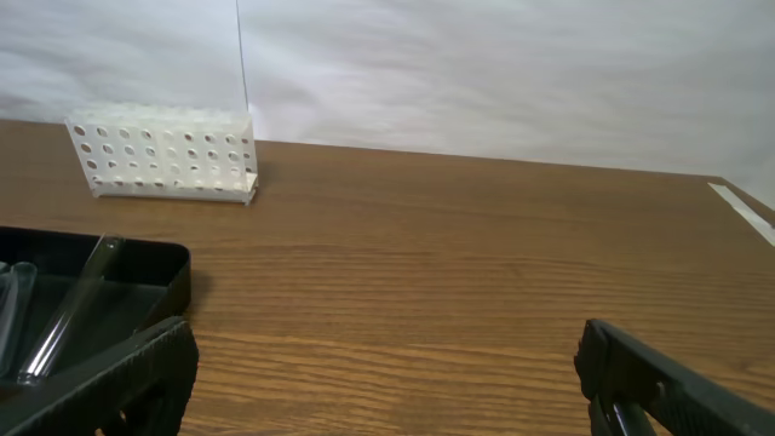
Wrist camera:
Aligning the TCP with the white rack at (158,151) requires a shift to the left.
Along the gripper's pointing direction, the white rack lies ahead of the fingertips by 31.6 cm.
